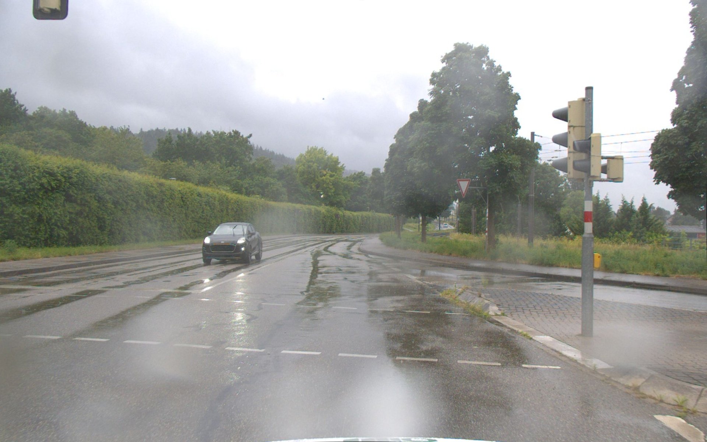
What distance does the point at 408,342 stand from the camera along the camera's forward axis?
7624mm

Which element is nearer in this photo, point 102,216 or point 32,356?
point 32,356

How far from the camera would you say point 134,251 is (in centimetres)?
2880

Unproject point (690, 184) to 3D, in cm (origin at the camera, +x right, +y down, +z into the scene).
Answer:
(1080, -102, 1941)

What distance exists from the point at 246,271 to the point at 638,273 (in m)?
12.6

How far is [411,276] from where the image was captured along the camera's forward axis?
18.1 meters

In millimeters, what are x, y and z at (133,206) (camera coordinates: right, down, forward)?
(-12333, -566, 32518)

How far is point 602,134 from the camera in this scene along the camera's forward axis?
27.4ft

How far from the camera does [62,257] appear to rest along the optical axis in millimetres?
23073

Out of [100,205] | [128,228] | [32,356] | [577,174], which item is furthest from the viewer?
[128,228]

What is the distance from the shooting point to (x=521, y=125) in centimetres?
2804

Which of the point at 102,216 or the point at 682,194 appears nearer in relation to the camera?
the point at 682,194

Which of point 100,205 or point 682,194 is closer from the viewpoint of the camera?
point 682,194

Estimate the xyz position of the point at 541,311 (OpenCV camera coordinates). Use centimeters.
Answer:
(325, 160, 1062)

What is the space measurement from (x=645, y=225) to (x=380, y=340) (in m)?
74.2

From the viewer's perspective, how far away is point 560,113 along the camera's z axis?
8.95 m

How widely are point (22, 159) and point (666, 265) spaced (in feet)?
80.8

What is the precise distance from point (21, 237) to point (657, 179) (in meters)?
24.8

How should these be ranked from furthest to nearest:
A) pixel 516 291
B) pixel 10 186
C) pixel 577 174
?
pixel 10 186 > pixel 516 291 > pixel 577 174

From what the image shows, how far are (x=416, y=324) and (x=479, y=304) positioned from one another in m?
2.40

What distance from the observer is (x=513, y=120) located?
27573 mm

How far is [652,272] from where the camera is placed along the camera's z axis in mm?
19291

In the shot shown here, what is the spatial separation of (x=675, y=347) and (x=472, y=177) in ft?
58.1
